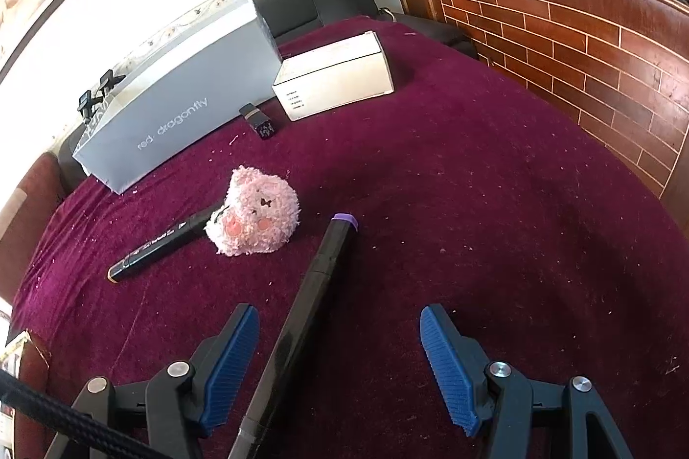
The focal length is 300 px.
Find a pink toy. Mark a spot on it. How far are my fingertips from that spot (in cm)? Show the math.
Where the fingertips would meet: at (340, 317), depth ~ 12.9 cm
Pink toy: at (256, 218), depth ~ 16.0 cm
Ahead = object depth - fingertip depth = 16.0 - 12.9 = 3.1 cm
Right of the fingertips ~ -4.6 cm
Down from the fingertips ~ -4.5 cm
Straight-line distance = sqrt(ahead**2 + right**2 + down**2) = sqrt(3.1**2 + (-4.6)**2 + (-4.5)**2) = 7.1 cm
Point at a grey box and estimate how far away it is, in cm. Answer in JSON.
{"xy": [176, 98], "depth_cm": 26.9}
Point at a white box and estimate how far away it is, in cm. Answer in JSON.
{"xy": [333, 75], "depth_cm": 23.3}
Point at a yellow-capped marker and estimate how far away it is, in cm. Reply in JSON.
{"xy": [158, 248], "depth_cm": 20.7}
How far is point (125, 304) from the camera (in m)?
0.201
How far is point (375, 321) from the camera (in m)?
0.130
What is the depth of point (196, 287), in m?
0.181
